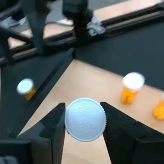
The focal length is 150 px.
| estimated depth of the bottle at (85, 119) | 4 inches. |
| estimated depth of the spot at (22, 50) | 22 inches. |
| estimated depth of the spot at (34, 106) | 10 inches. |
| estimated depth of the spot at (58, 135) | 3 inches. |
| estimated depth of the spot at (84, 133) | 3 inches. |
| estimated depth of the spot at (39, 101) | 11 inches. |
